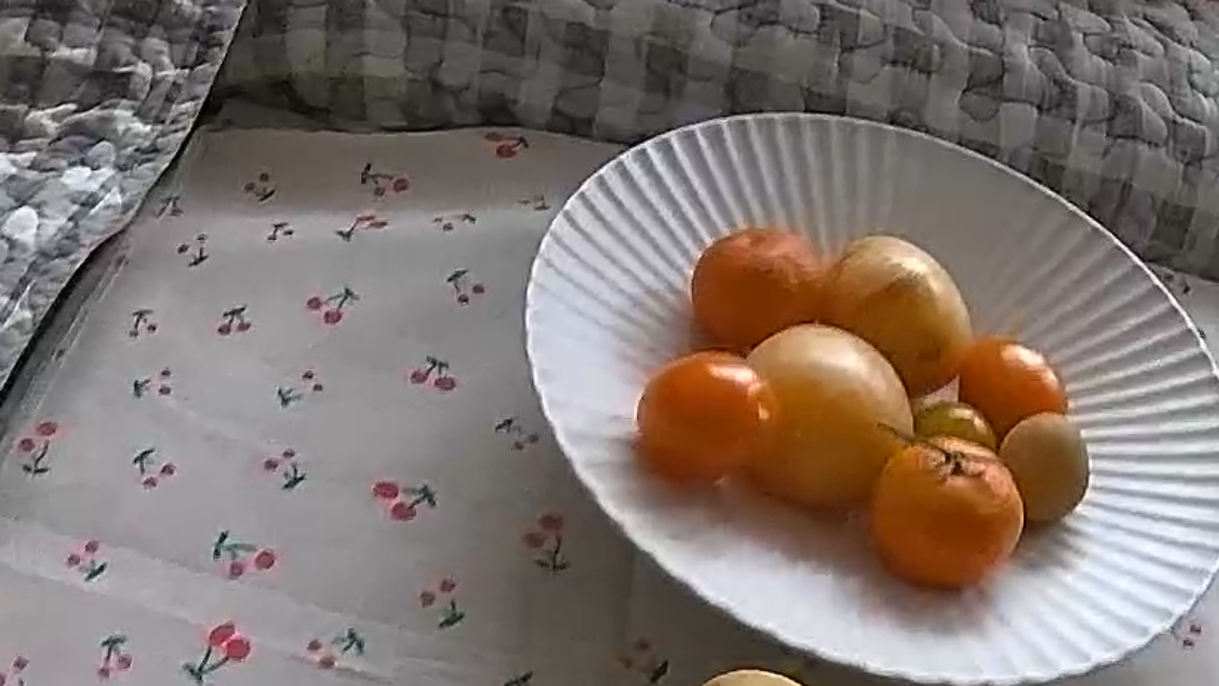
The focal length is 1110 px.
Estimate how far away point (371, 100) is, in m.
0.36
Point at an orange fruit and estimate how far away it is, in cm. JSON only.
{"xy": [948, 516], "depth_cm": 26.4}
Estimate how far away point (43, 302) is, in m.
0.25
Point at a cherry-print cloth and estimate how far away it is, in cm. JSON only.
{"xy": [274, 556], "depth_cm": 26.7}
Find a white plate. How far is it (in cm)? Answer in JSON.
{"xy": [1089, 590], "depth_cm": 27.7}
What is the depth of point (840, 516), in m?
0.29
